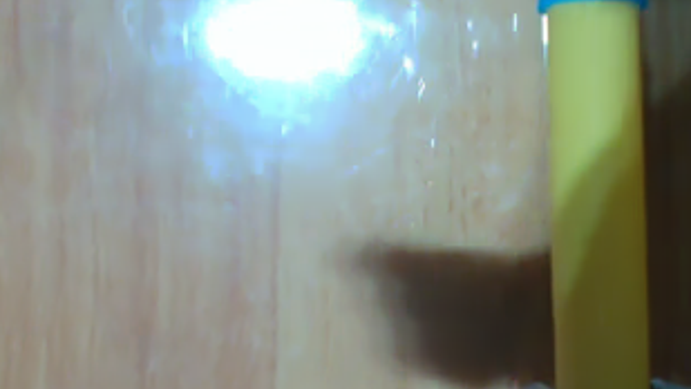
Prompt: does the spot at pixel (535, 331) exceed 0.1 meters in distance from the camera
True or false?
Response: true

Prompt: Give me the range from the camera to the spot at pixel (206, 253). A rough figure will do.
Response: Approximately 27 centimeters.

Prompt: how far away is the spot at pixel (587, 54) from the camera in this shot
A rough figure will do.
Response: It's roughly 18 centimeters from the lens.

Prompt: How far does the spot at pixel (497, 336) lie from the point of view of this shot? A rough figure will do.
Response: It's roughly 27 centimeters from the lens.

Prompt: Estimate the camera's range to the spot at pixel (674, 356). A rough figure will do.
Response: The depth is 27 centimeters.

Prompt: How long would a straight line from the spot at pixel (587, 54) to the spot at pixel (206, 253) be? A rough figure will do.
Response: Looks like 13 centimeters.

